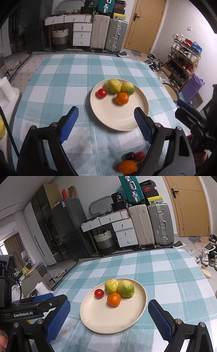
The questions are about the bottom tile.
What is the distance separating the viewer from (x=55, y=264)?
129.85 inches

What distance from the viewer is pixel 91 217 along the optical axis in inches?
93.12

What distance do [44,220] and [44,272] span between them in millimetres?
1866

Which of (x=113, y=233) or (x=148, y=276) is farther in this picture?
(x=113, y=233)

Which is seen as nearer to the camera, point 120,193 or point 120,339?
point 120,339

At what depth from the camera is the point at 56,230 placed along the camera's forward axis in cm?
248.8

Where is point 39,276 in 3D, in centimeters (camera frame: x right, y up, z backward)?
(-101.2, -15.6, -116.2)

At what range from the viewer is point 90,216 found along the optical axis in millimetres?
2358

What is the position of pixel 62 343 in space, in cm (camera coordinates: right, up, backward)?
(-15.1, -24.7, -20.8)

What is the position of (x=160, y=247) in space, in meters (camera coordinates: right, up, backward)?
(0.920, 0.306, -1.557)

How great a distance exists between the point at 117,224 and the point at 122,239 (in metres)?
0.297

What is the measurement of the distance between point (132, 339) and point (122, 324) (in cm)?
5.3

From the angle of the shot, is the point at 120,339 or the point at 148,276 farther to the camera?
the point at 148,276

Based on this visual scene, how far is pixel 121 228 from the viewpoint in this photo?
170.3 centimetres

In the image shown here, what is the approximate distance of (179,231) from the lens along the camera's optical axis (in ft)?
5.917

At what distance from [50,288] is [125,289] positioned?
186.5 centimetres

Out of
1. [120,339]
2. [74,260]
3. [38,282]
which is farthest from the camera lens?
[74,260]

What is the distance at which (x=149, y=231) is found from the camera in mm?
1542

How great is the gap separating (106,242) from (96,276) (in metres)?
1.543

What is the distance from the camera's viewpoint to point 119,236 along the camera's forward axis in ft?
5.957

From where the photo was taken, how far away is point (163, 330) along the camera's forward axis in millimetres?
62

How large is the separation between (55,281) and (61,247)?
1270 millimetres

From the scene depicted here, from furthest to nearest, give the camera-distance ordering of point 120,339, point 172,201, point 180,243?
point 172,201
point 180,243
point 120,339
